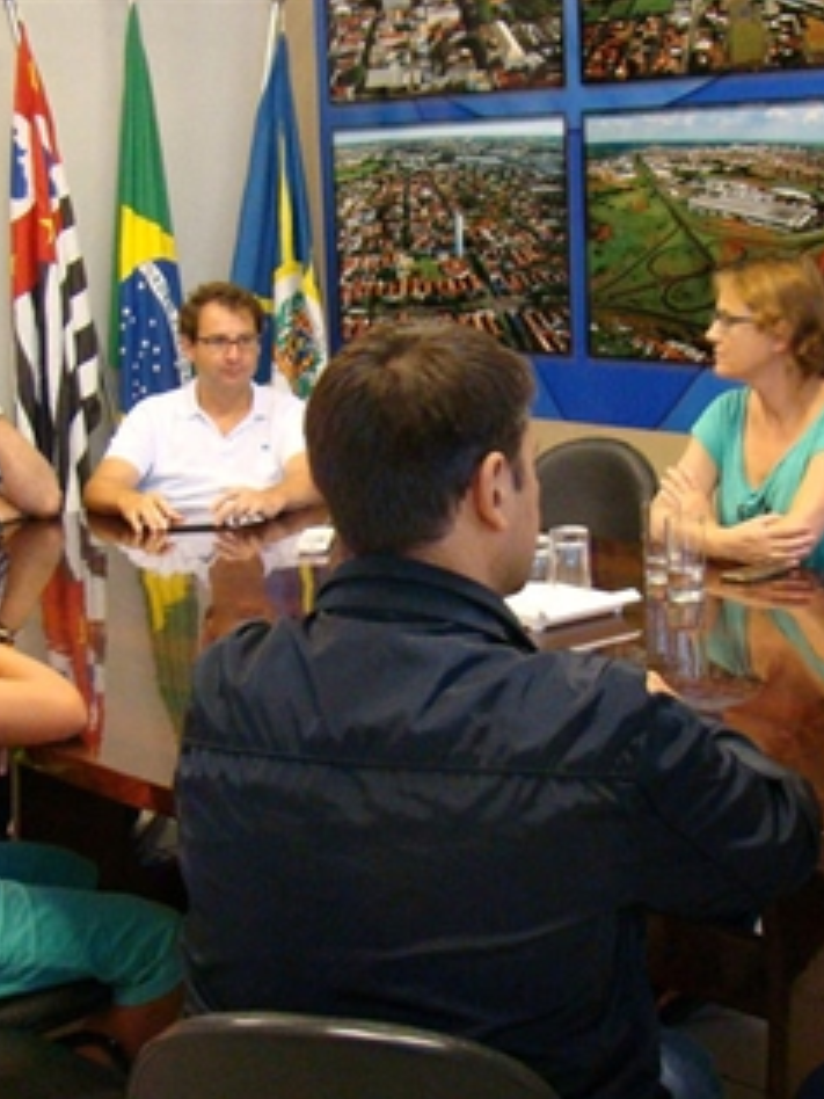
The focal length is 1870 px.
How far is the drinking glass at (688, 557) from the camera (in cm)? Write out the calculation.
Endpoints: (680, 512), (683, 604)
Actual size ≈ 14.1 cm
Size in the image = √((683 - 680)² + (604 - 512)²) = 92 px
Distance = focal length · actual size / size in the image = 1870 · 14.1 / 92 = 286.6 cm
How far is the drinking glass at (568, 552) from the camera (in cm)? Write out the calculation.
Endpoints: (569, 525), (572, 586)
Actual size ≈ 9.9 cm
Size in the image = √((572 - 569)² + (586 - 525)²) = 61 px
Distance = focal length · actual size / size in the image = 1870 · 9.9 / 61 = 303.5 cm
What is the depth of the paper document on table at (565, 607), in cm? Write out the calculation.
Endpoints: (505, 600), (640, 600)
Actual size ≈ 20.4 cm
Size in the image = 640 - 505 = 135 px
Distance = focal length · actual size / size in the image = 1870 · 20.4 / 135 = 282.6 cm
